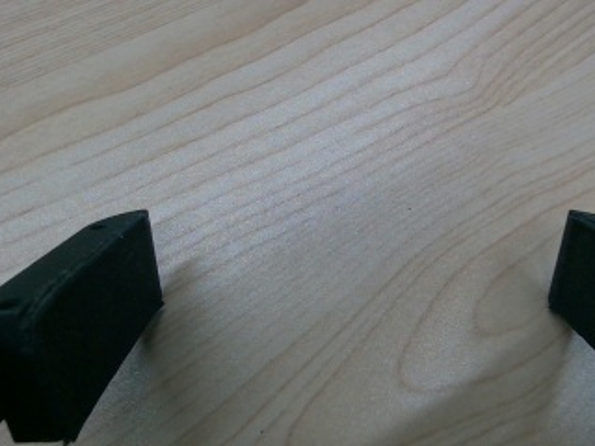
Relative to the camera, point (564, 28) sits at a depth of 12.8 centimeters.
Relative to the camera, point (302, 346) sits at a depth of 9.2 centimeters.
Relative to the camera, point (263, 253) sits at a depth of 10.2 centimeters.
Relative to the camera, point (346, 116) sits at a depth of 11.8 centimeters.
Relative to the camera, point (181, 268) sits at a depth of 10.1 centimeters.
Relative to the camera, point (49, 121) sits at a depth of 12.2 centimeters.
